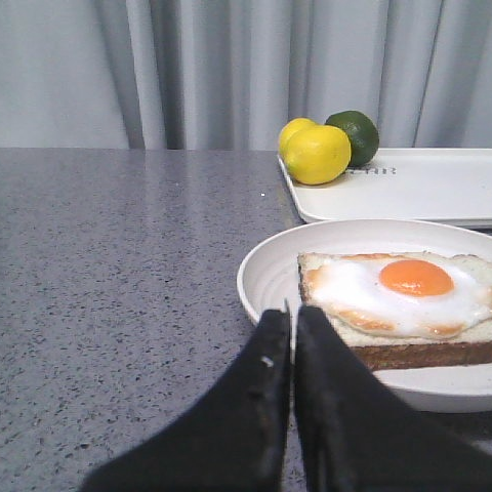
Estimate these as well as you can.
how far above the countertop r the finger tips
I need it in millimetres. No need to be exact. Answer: 90 mm
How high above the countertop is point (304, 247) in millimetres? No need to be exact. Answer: 15 mm
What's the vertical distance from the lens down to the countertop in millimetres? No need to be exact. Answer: 164 mm
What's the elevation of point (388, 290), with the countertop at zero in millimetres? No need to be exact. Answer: 25 mm
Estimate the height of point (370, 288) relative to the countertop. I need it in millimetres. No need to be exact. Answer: 26 mm
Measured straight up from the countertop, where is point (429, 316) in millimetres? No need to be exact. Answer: 23 mm
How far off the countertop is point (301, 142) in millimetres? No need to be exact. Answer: 49 mm
